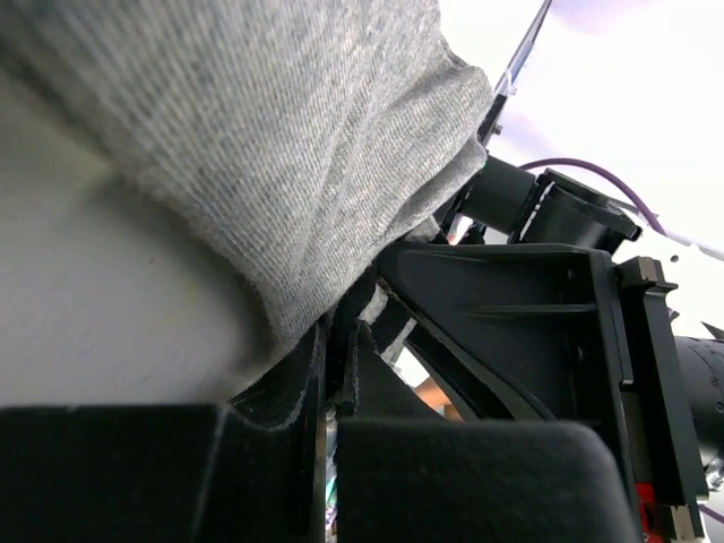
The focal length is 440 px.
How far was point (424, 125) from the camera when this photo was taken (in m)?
0.134

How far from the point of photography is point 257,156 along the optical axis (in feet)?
0.229

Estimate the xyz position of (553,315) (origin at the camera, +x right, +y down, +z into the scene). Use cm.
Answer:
(6.9, 1.4, 15.7)

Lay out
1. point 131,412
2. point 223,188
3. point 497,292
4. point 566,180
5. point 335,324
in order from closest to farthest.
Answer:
point 131,412
point 223,188
point 335,324
point 497,292
point 566,180

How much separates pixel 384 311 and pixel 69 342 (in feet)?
0.408

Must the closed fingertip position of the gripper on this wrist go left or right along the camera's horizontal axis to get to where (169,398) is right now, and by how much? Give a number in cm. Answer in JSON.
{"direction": "left", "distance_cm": 3.0}

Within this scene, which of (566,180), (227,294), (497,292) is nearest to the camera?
(227,294)

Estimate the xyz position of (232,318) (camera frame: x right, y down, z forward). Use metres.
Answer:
(-0.027, 0.009, 0.093)

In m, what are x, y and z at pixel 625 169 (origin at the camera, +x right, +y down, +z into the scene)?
(0.410, -0.163, 0.679)

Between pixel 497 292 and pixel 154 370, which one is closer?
pixel 154 370

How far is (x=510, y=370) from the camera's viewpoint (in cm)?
15.1

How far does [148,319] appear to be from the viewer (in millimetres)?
64

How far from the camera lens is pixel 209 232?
6.7cm

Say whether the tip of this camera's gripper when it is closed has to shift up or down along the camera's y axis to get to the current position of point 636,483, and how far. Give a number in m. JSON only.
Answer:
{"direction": "down", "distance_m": 0.049}

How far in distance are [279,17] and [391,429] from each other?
56 millimetres

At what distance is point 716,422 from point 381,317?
0.412 feet

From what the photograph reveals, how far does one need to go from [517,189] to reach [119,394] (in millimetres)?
398

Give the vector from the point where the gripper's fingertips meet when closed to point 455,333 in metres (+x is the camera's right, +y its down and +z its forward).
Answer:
(0.039, 0.003, 0.003)

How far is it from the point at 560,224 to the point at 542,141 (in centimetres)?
38.4

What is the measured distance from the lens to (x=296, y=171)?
0.083 metres

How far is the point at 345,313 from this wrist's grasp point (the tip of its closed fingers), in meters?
0.009

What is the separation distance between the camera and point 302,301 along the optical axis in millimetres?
115

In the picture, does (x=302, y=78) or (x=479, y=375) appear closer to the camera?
(x=302, y=78)

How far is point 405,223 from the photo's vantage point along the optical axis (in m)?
0.158

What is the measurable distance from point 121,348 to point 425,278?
113 millimetres

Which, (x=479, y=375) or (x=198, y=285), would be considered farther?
(x=479, y=375)

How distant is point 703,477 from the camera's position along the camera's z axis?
0.444ft
